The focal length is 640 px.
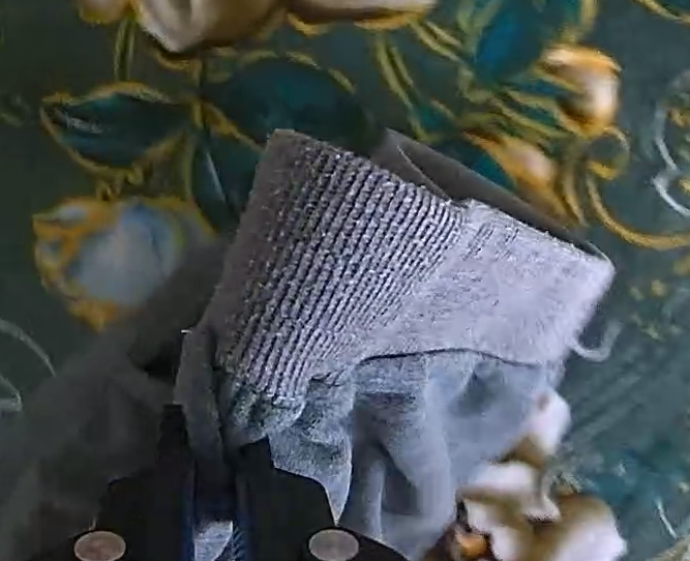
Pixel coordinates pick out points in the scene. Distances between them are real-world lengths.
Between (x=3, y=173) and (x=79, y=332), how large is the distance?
7.6 centimetres

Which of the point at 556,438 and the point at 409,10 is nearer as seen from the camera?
the point at 409,10

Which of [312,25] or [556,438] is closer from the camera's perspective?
[312,25]

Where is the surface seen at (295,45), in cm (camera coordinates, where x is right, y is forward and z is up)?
(-1.5, 21.3, 8.2)

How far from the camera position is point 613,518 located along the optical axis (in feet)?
0.85

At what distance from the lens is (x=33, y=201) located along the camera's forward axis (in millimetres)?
238

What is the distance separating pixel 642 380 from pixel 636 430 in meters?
0.02

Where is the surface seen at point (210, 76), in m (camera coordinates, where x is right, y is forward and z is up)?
(-0.047, 0.218, 0.074)

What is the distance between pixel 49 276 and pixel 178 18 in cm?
12.1

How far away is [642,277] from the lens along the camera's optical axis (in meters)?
0.23

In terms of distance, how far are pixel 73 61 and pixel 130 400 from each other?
0.15 meters

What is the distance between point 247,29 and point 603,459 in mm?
224

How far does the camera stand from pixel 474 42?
0.685 feet

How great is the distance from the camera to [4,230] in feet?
0.80

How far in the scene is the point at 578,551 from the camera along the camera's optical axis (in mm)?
266

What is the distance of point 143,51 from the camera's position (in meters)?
0.22

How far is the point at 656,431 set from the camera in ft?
0.81

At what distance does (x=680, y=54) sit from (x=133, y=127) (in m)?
0.21

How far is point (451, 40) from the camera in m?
0.21

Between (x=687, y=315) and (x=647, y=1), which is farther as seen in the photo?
(x=687, y=315)

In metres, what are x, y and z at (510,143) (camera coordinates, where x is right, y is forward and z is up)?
(0.060, 0.218, 0.047)
